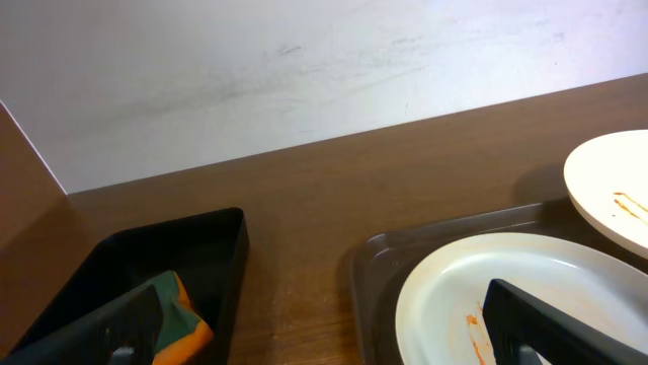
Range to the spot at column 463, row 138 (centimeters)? 51.8cm.
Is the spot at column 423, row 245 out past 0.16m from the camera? Yes.
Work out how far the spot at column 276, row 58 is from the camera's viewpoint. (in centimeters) 54.6cm.
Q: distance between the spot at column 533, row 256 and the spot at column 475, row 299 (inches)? 2.7in.
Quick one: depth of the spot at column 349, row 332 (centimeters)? 27.4cm.
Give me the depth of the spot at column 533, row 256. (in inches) 11.3in.
